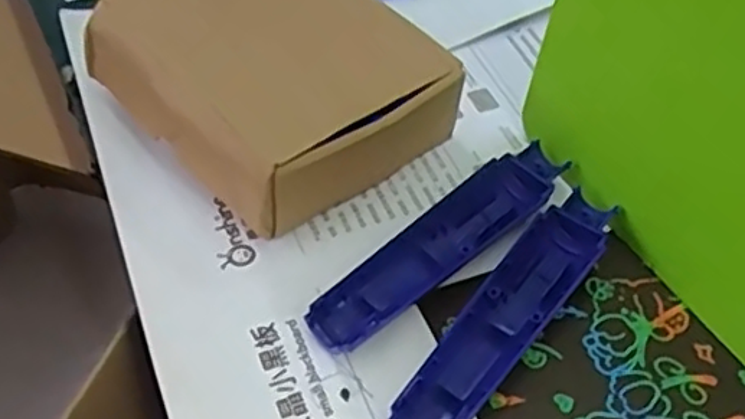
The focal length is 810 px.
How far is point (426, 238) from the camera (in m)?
0.419
